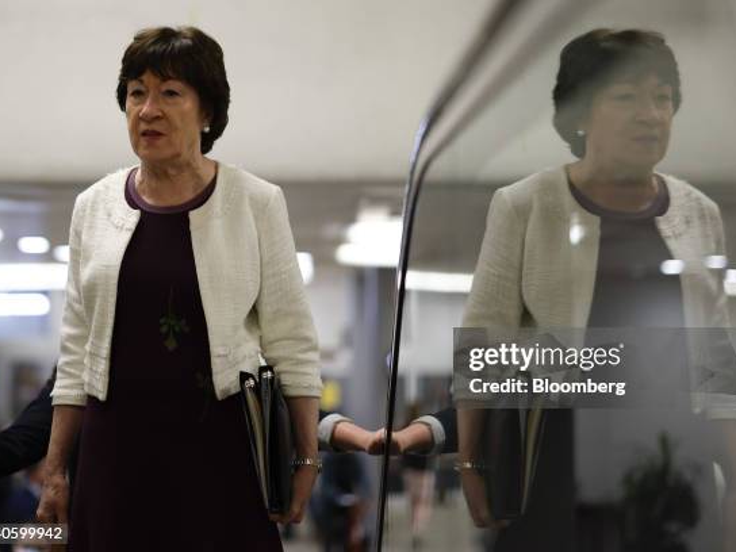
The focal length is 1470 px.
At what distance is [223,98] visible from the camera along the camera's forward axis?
2.83m

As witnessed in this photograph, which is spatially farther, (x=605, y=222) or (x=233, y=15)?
(x=233, y=15)

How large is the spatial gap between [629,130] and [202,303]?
2.78ft

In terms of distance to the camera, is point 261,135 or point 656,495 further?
point 261,135

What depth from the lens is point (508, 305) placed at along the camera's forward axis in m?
2.58

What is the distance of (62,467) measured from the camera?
2.83 meters

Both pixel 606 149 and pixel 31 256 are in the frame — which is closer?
pixel 606 149

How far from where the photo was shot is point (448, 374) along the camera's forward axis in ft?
9.02

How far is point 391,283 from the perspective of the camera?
3125 mm

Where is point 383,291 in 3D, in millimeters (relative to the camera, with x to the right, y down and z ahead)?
(33, 33, 3127)

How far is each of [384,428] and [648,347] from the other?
2.52 ft

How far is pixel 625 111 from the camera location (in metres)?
2.39

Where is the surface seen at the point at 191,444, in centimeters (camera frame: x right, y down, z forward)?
(-33, 31, 275)

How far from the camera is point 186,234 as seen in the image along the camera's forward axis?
9.00 ft

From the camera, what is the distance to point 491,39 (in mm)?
2975

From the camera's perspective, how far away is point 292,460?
2.76m

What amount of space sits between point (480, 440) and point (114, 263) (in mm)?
750

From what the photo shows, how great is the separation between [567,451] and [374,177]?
92 centimetres

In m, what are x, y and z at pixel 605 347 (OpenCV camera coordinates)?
(0.40, 0.12, 2.49)

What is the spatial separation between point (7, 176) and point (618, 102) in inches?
55.9

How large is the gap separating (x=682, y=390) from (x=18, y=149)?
1.56 m
